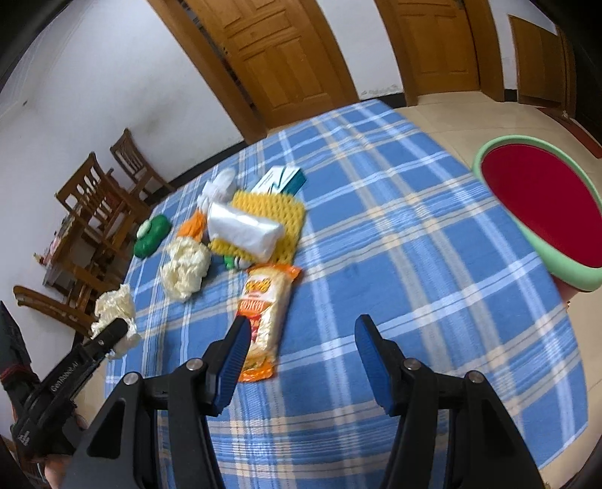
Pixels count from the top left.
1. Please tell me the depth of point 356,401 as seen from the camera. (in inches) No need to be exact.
5 inches
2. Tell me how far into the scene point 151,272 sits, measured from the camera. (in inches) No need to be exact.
13 inches
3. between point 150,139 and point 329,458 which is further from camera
point 150,139
